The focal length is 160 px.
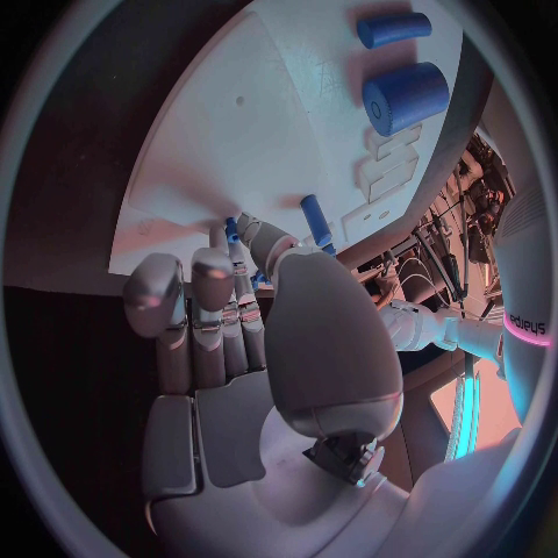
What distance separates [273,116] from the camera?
7.7 cm

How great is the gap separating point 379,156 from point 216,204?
0.149m

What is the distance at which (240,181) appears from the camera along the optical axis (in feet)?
0.366

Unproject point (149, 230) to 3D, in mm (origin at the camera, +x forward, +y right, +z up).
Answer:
(111, -111, 34)

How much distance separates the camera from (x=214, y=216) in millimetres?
130

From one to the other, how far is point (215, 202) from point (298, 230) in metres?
0.119

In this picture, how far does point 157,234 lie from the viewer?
0.119m

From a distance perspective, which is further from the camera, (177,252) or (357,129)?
(177,252)

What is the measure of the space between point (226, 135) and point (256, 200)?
61mm

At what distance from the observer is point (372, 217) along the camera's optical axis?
23.5 cm

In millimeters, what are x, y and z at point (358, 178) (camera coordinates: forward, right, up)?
(149, 94, 91)

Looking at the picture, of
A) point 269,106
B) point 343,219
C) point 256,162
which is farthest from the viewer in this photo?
point 343,219

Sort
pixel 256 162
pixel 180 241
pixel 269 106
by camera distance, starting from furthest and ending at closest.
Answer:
1. pixel 180 241
2. pixel 256 162
3. pixel 269 106

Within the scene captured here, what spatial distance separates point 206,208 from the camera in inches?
4.63

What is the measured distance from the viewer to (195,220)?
123 mm

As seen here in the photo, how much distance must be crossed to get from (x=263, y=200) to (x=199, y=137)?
0.250ft

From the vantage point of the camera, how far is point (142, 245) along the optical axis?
12.0cm

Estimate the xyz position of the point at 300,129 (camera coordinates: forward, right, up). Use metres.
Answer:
(0.089, 0.018, 0.082)

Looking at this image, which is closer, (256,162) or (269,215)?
(256,162)

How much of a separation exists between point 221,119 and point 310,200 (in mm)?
99

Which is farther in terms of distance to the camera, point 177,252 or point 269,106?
point 177,252

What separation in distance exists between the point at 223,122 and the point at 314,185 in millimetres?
100

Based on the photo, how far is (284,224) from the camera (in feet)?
0.601
